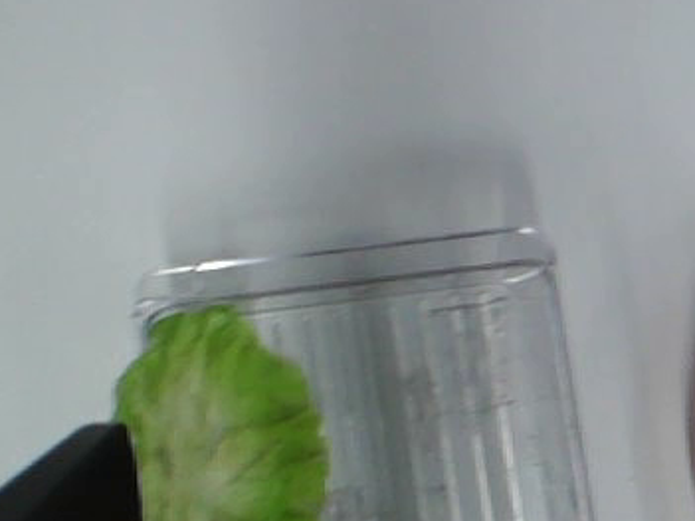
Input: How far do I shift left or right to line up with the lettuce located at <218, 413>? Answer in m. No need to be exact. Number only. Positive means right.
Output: -0.07
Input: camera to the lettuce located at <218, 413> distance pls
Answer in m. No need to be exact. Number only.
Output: 0.32
